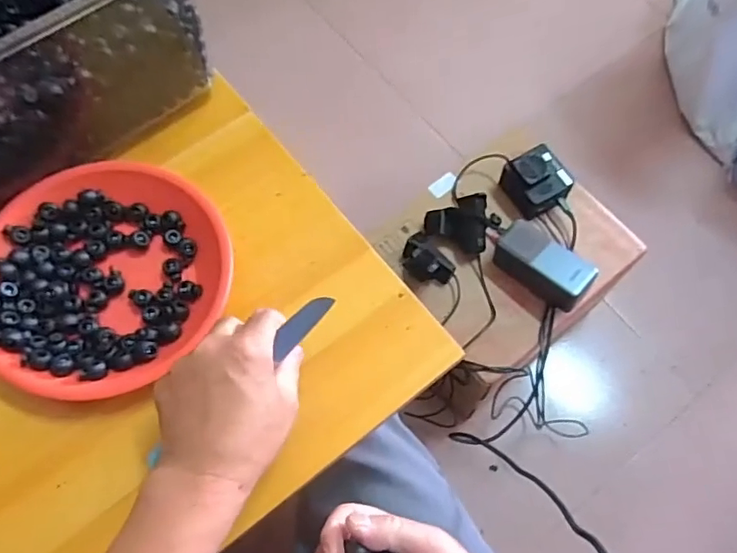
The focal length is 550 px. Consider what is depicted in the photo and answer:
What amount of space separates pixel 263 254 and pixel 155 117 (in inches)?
6.59

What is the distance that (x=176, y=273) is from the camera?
0.46 metres

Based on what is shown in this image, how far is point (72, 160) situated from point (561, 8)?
1114 millimetres

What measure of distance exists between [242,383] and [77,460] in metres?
0.17

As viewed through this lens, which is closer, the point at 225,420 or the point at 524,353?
the point at 225,420

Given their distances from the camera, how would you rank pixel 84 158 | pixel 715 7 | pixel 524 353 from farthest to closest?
pixel 715 7
pixel 524 353
pixel 84 158

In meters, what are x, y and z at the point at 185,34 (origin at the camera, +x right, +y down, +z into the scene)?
(-0.143, -0.189, 0.481)

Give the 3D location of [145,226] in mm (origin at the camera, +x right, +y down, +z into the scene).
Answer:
(-182, -38, 481)

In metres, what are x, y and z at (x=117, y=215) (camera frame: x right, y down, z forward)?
(-0.206, -0.047, 0.483)

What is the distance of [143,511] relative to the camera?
31.5 centimetres

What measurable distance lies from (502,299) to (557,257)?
91 mm

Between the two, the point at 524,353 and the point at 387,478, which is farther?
the point at 524,353

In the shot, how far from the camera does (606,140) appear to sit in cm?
114.9

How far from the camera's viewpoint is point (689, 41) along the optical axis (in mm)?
1106

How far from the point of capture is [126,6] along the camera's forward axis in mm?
474

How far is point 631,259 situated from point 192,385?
0.63 metres

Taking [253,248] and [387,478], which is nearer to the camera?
[253,248]

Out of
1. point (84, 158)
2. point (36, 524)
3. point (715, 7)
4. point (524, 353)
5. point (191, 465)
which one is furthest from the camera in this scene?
point (715, 7)

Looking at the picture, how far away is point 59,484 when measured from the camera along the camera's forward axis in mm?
400

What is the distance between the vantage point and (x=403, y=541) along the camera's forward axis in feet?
1.08

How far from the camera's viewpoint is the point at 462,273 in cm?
75.3

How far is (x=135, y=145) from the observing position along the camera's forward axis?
1.737 feet
